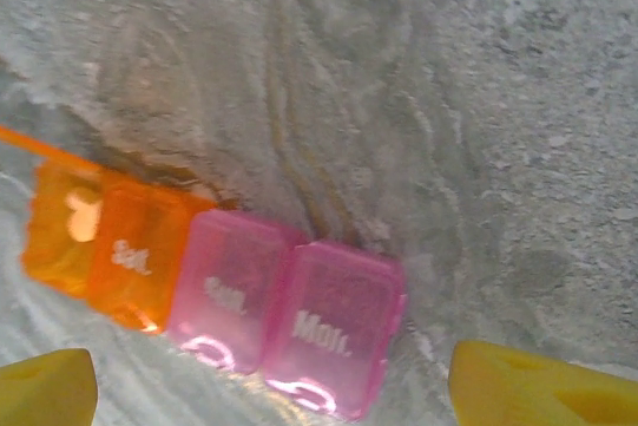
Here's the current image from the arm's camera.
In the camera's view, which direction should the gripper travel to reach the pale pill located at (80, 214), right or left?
left
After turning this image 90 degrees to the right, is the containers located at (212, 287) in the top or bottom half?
top
